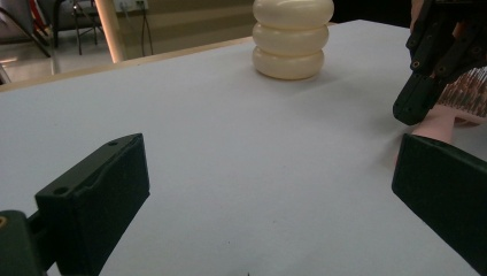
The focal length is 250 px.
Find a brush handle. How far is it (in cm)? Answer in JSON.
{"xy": [435, 128], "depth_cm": 20.8}
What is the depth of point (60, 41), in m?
3.127
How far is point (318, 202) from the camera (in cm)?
17.3
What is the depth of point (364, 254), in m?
0.142
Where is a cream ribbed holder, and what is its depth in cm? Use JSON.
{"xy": [290, 33], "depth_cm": 30.5}
